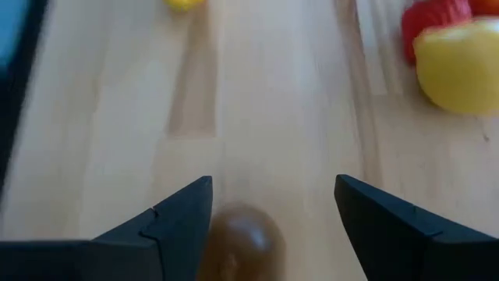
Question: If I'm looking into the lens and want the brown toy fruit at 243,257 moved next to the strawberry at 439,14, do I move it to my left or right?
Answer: left

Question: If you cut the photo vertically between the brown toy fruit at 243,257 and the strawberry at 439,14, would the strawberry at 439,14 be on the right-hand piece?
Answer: yes

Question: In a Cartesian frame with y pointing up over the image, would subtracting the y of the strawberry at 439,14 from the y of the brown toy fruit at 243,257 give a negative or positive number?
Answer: negative

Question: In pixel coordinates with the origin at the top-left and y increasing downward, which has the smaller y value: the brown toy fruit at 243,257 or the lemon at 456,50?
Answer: the lemon

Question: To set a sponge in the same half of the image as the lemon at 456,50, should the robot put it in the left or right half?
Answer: right

